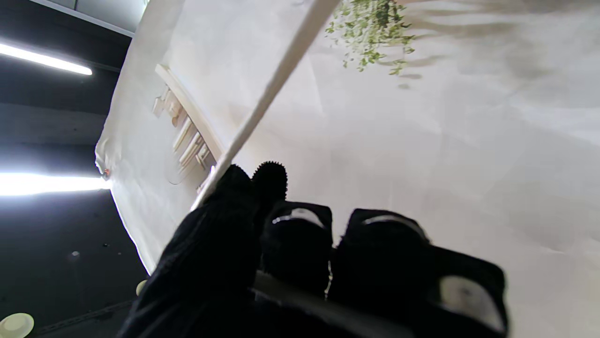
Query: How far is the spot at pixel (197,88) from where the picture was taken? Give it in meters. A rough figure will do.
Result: About 0.68 meters.
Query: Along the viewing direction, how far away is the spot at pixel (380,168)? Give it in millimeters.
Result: About 418 millimeters.
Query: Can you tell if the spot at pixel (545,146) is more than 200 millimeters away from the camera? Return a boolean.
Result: True
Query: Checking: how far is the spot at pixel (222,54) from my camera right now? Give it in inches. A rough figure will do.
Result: About 24 inches.
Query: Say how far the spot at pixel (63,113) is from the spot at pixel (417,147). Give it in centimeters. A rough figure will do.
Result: About 413 centimeters.
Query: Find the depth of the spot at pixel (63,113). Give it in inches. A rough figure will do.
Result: About 123 inches.
